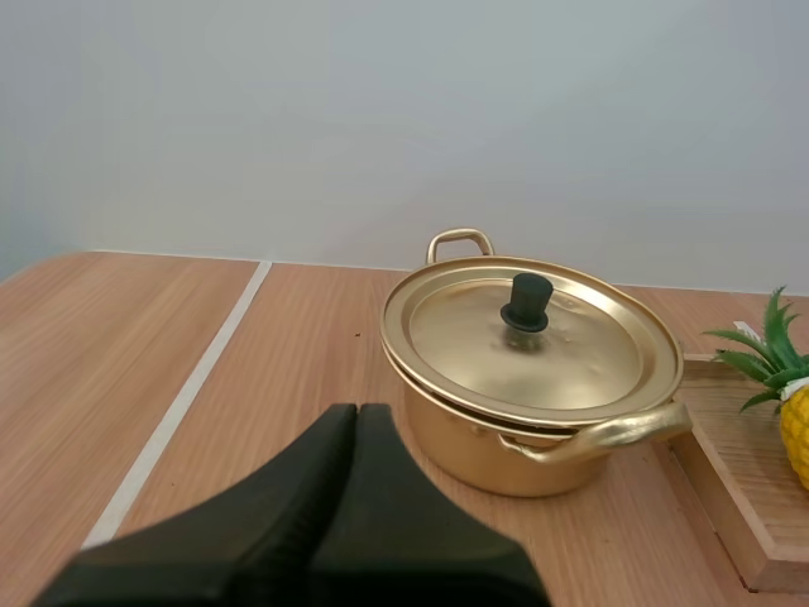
Pretend the robot grabs the pot at (x=535, y=369) and brings it to the wooden tray at (x=735, y=462). Does the gripper carry it left or right in the frame?
(a) right (b) left
Answer: (a)
Going by the photo, to move the pineapple to where the gold lid is, would you go right or left?
(a) left (b) right
Answer: (a)
In the camera image, is the wooden tray at (x=735, y=462) up or down from the pineapple?
(a) up (b) down
Answer: (b)
From what you can see, is the pot at (x=535, y=369) too wide to fit between fingers opened to 6.8 centimetres?
(a) Yes (b) No
Answer: (a)
Hey, in this wrist-cam shot, is the wooden tray at (x=735, y=462) down or up from the pot at (x=535, y=369)?
(a) up (b) down
Answer: (b)
With respect to the image's vertical axis, is the wooden tray at (x=735, y=462) displaced down or up from the gold lid?
(a) up (b) down
Answer: (b)
